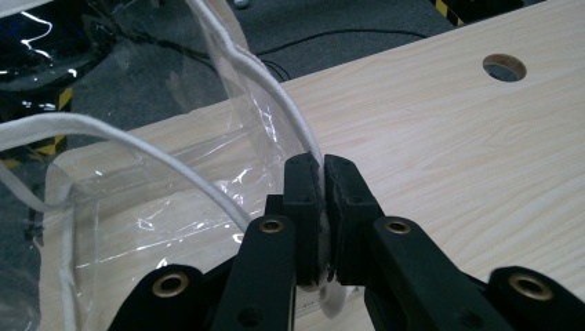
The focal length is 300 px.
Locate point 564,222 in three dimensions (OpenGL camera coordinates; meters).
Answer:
(0.251, -0.053, -0.272)

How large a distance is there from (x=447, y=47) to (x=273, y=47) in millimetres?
1063

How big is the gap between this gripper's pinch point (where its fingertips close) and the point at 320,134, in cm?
22.9

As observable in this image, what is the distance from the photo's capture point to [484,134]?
1.059 ft

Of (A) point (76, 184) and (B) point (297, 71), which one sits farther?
(B) point (297, 71)

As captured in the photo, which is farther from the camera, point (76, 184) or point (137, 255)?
point (76, 184)

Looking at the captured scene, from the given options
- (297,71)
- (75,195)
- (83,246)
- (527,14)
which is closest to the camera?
(83,246)

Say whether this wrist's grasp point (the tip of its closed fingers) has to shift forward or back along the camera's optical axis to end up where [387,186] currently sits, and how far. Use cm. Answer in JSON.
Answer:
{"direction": "forward", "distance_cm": 18.8}

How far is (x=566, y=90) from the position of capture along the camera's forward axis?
346 millimetres

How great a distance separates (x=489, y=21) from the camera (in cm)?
41.3

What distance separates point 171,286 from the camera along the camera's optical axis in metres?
0.061

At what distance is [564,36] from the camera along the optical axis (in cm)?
38.8

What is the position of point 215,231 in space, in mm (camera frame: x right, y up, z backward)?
(-72, -64, -288)

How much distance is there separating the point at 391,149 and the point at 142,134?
0.936 ft

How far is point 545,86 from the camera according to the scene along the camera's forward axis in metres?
0.351

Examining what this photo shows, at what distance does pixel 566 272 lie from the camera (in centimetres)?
25.2

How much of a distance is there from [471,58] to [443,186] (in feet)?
0.643

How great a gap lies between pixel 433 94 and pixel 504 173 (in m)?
0.117

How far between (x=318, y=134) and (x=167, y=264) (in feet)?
0.665

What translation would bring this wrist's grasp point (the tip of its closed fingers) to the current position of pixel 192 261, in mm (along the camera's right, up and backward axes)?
(-102, -83, -163)

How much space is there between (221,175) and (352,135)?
0.150m

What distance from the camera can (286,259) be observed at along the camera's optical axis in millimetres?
61

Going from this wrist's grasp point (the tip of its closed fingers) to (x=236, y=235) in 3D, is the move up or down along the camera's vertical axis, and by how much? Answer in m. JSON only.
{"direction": "down", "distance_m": 0.060}

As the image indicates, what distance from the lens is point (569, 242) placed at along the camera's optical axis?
26.4 cm

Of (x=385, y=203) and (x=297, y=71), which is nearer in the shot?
(x=385, y=203)

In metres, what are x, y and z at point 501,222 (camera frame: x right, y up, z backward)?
(0.196, -0.054, -0.275)

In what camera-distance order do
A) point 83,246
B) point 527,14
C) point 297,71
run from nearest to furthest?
point 83,246, point 527,14, point 297,71
